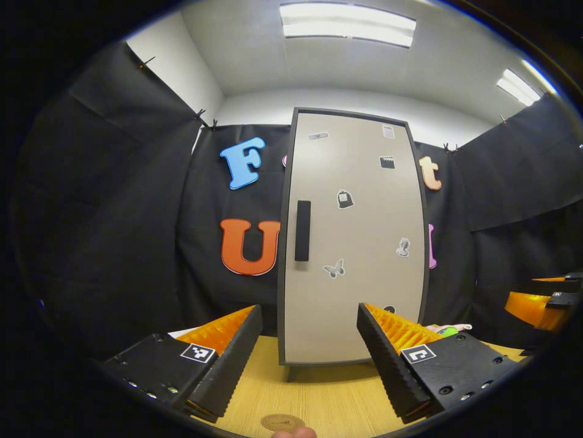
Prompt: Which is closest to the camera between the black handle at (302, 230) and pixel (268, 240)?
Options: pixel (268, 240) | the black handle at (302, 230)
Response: the black handle at (302, 230)

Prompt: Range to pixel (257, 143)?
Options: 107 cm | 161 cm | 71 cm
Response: 107 cm

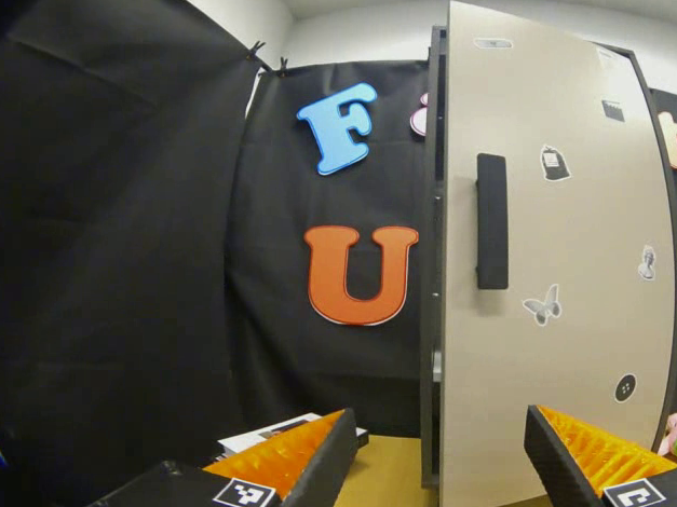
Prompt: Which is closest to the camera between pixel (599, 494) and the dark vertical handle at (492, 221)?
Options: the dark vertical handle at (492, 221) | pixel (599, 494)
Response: pixel (599, 494)

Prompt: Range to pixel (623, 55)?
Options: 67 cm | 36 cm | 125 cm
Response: 36 cm

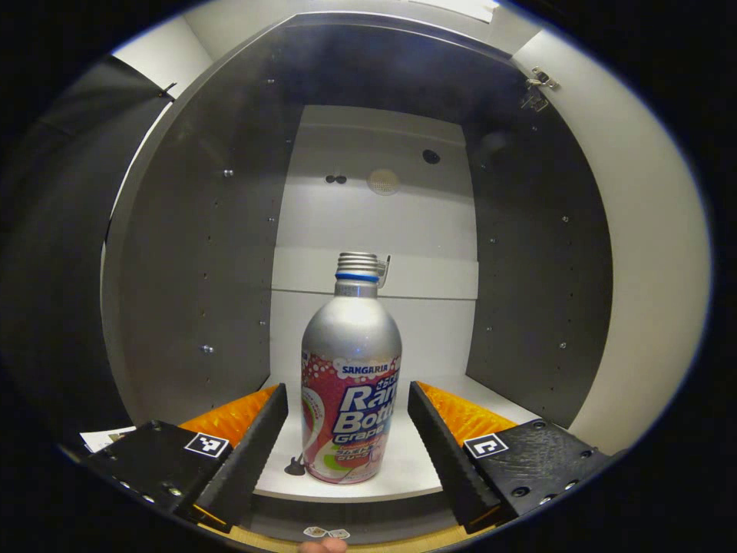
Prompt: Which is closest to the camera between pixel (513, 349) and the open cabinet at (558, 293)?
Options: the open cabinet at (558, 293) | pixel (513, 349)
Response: the open cabinet at (558, 293)

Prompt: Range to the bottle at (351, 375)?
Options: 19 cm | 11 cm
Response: 11 cm

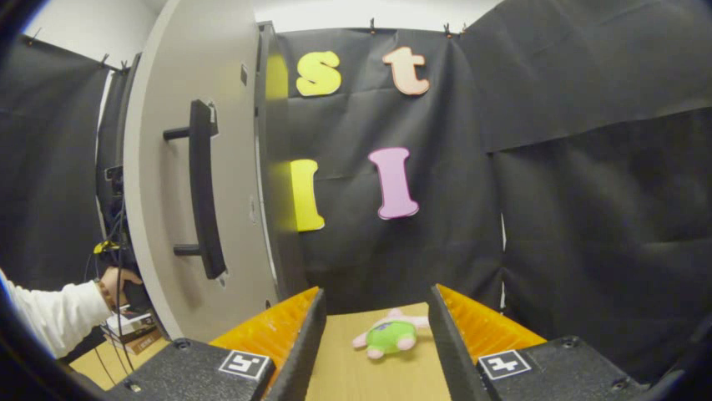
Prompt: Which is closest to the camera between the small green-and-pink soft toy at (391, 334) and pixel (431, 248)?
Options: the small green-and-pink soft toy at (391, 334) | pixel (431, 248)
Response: the small green-and-pink soft toy at (391, 334)

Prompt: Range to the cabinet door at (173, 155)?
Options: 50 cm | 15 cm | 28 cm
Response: 15 cm

